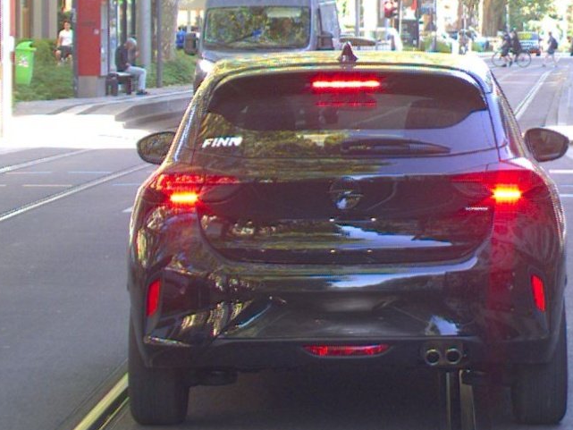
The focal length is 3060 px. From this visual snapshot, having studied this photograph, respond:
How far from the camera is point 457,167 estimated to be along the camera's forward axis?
11168 millimetres

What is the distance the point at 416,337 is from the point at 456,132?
800 mm

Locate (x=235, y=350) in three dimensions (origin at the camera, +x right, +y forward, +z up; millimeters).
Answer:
(-182, 11141, -488)

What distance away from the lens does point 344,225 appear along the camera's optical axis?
11.2 m

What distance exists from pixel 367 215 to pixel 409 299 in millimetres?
339

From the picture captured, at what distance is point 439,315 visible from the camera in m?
11.1

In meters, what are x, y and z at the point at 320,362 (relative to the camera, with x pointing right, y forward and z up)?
(0.12, 11.07, -0.53)

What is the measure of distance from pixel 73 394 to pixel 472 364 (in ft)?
7.50

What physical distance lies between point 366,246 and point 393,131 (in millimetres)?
508

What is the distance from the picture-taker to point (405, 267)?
11072 millimetres

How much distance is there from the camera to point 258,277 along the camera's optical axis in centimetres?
1113

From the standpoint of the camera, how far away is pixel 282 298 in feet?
36.3

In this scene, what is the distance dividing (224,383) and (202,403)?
0.17m

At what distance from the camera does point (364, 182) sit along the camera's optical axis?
11.1 m

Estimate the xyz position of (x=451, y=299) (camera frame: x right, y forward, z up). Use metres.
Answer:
(0.60, 11.08, -0.31)

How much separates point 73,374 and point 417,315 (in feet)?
10.1

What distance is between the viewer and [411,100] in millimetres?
11549

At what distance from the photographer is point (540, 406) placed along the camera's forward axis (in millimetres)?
11736
